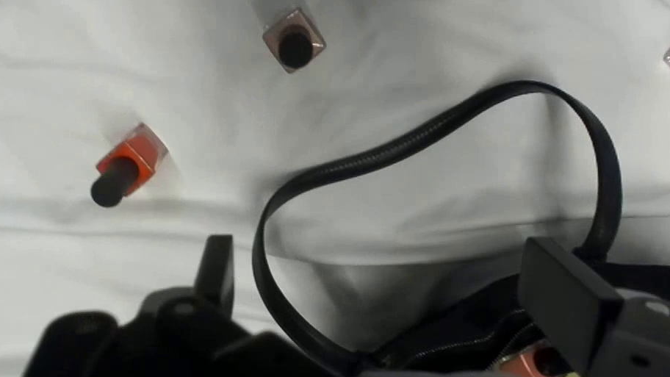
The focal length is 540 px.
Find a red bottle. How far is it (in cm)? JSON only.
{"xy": [129, 164], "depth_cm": 31.5}
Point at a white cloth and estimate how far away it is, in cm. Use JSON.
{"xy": [93, 35], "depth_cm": 33.2}
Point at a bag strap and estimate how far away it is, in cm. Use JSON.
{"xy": [354, 166], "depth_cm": 35.9}
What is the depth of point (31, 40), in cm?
33.4
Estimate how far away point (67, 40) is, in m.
0.334
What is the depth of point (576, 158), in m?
0.357
